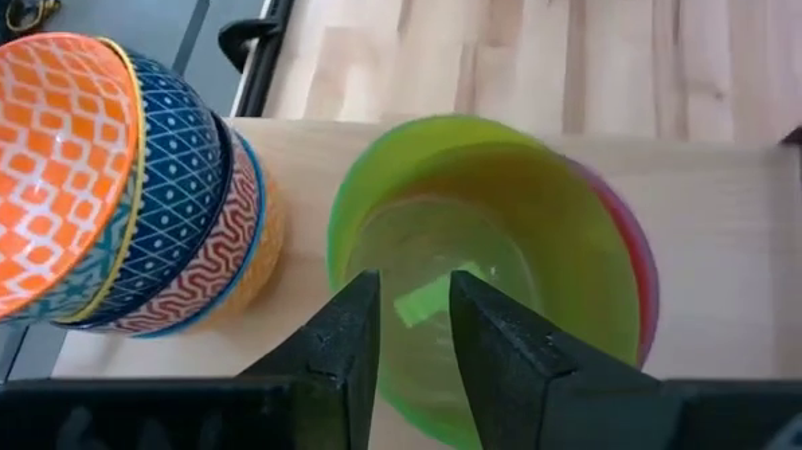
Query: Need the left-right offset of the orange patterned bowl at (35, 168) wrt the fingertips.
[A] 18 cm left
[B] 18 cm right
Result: A
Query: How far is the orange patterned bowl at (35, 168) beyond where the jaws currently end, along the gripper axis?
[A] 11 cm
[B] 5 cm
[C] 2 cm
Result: A
